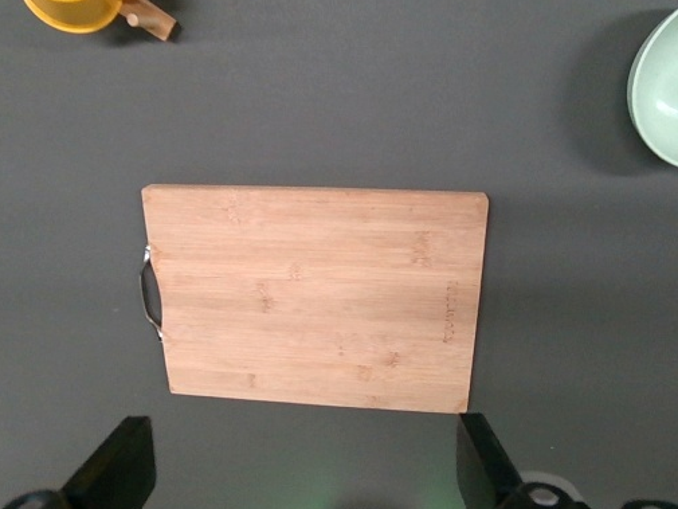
1. From where this photo was taken, how far away is the cutting board seen at <316, 296>?
A: 29.4 cm
B: 52.2 cm
C: 164.5 cm
D: 92.7 cm
B
2. I'd like the distance from the camera to the spot at pixel <400, 208>.
A: 48.1 cm
B: 28.1 cm
A
3. Guess how far the spot at pixel <604, 302> is from the lens.
A: 70.9 cm
B: 50.5 cm
C: 36.0 cm
D: 99.4 cm
B
4. Taking depth into account, what's the distance between the cutting board seen at <316, 296> and the spot at pixel <604, 302>?
A: 45.7 cm
B: 28.3 cm
C: 10.8 cm
D: 17.5 cm
B
5. How far away does the spot at pixel <414, 278> sit from the point where this was shot?
A: 50.4 cm
B: 31.2 cm
A
6. Please determine whether the spot at pixel <66, 351> is closer to the camera than the spot at pixel <305, 14>.
A: Yes
B: No
B
7. Could you estimate how far the spot at pixel <283, 120> is from the camera?
A: 47.8 cm
B: 98.6 cm
A
